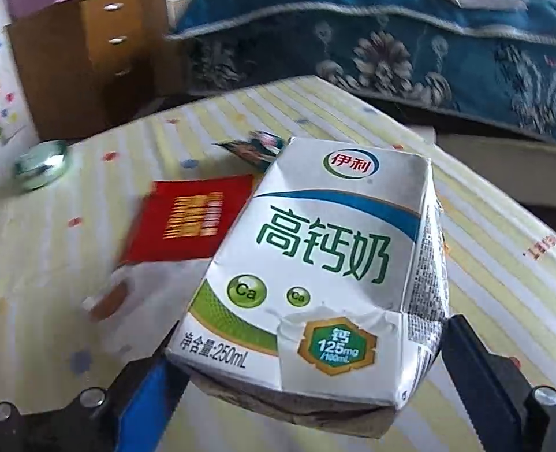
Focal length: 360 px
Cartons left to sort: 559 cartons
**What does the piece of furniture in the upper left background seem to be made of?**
The brown furniture there seems to be made of wood.

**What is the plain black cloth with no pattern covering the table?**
The cloth on the table isn't plain black; it is pale with stripes.

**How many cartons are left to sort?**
There are 559 cartons left to sort.

**How far off is the white wrapper at pixel (117,299) from the red packet at pixel (186,228) in centimeters?**
6.3cm

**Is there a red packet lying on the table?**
Yes, a red packet is lying on the table.

**How do the point at (538,356) and the point at (294,0) compare, which is closer to the camera?**
the point at (538,356)

